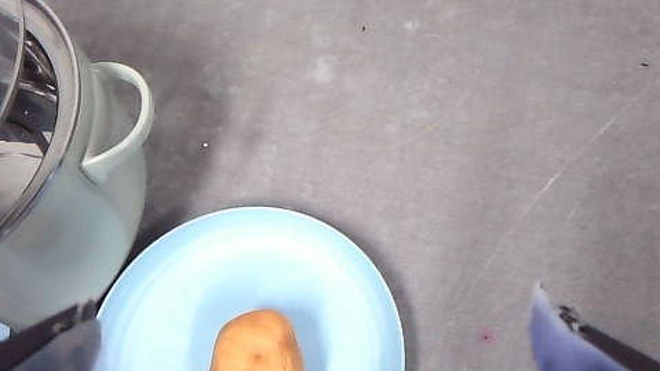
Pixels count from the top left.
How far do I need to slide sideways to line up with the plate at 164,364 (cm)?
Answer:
That's 10.1cm left.
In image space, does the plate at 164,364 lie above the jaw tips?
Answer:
No.
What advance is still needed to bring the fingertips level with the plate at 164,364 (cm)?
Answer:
22.7cm ahead.
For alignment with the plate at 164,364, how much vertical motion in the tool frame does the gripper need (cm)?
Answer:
17.9cm down.
